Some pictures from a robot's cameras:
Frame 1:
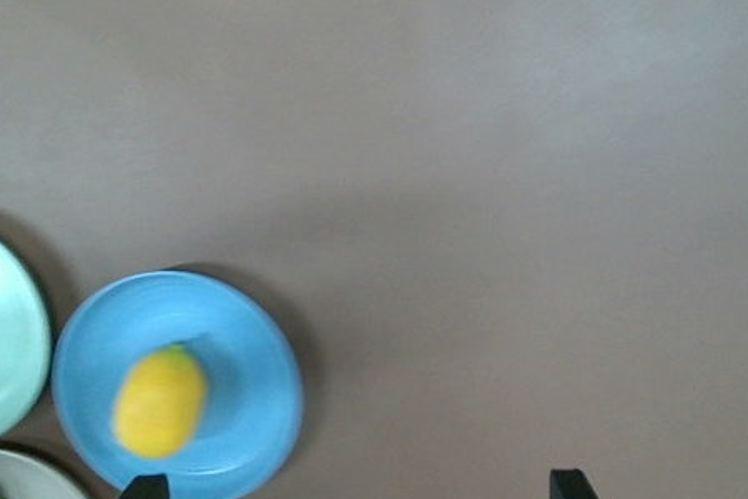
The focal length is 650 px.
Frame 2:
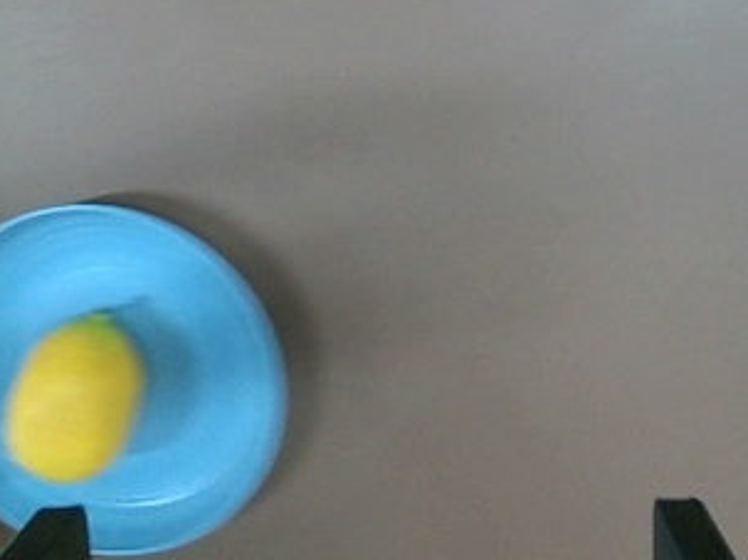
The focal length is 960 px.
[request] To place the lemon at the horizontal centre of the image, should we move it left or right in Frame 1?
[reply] right
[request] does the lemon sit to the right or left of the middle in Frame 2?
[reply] left
